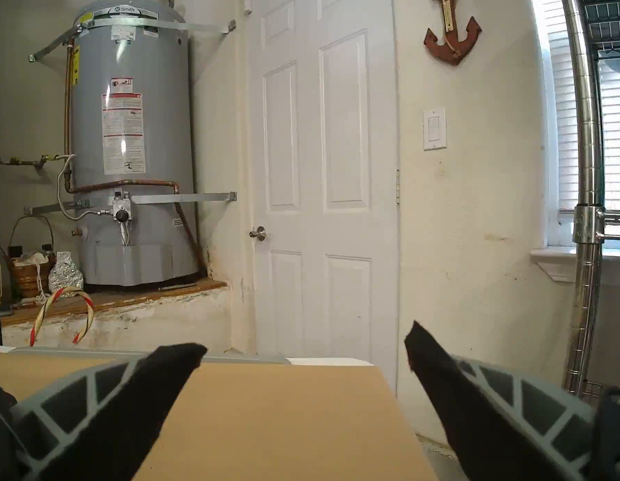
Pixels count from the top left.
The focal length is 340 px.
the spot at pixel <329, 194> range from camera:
1.31 m
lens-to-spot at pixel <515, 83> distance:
0.80 m
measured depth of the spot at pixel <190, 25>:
1.63 m
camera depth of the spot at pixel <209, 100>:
1.80 m
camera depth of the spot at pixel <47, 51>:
1.60 m
